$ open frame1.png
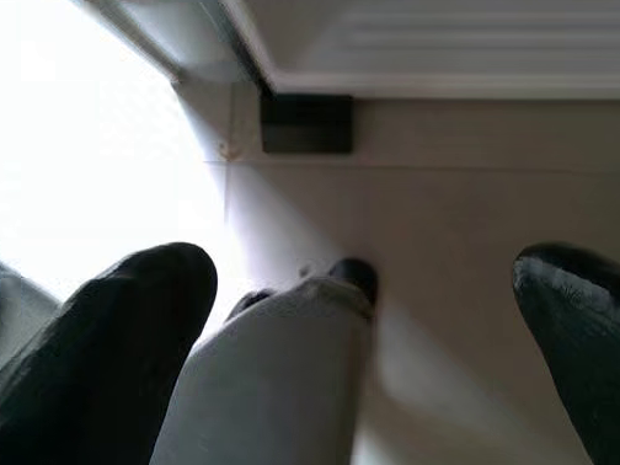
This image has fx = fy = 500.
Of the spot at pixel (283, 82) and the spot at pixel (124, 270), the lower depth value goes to the spot at pixel (124, 270).
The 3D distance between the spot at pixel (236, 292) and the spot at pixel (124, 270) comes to 56.1cm.
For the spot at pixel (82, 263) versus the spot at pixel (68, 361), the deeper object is the spot at pixel (82, 263).
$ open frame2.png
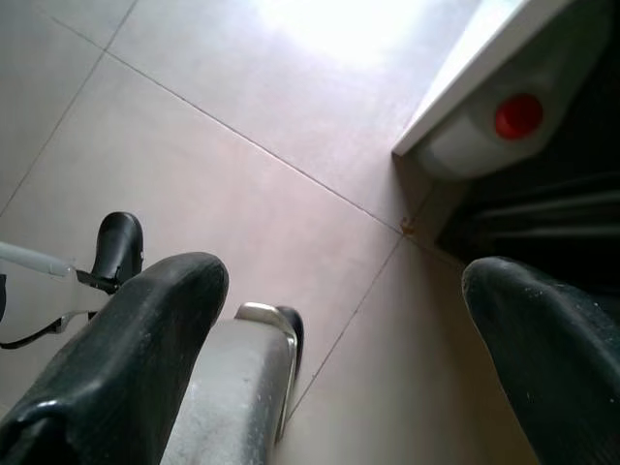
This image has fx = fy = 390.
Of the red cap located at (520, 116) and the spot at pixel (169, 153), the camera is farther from the spot at pixel (169, 153).
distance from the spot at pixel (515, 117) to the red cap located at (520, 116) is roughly 0.5cm
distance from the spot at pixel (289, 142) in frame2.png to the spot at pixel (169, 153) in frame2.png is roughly 19.8cm
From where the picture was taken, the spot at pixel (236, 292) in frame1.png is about 63.3cm away.
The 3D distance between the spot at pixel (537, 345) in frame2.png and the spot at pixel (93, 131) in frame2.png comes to 72.1cm.
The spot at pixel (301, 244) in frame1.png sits 61.8cm from the camera.
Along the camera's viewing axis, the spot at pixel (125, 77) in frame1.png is 66.3cm out.
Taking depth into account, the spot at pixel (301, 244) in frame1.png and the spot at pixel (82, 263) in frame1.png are 29.4cm apart.
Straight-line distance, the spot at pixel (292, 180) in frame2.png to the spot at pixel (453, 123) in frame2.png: 26.2cm.
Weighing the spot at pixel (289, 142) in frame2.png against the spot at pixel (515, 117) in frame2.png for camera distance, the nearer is the spot at pixel (515, 117) in frame2.png.
